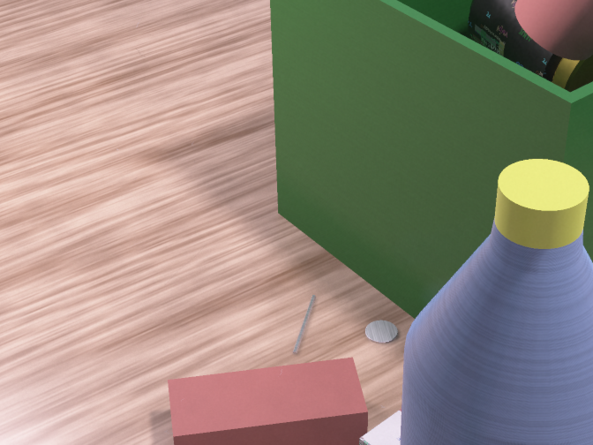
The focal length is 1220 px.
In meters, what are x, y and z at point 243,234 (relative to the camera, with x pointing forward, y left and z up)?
(0.900, 0.039, -0.009)

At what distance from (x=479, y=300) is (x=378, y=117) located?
0.35m

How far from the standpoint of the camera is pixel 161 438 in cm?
74.1

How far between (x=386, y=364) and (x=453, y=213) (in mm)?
114

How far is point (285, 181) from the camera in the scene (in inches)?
35.13

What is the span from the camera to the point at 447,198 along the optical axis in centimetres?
73.8

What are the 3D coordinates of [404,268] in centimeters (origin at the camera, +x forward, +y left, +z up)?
(80.8, -7.2, -3.1)

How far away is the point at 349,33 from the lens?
2.476ft

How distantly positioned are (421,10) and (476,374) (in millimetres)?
520

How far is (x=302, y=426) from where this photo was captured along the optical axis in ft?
2.33

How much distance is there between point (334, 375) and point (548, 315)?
1.089 ft

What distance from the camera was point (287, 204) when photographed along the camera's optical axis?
0.90 metres

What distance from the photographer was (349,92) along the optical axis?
30.68 inches

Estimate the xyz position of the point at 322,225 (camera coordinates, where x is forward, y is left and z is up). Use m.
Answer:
(0.874, -0.019, -0.002)

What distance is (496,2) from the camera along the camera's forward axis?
0.86m

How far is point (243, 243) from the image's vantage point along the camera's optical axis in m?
0.89
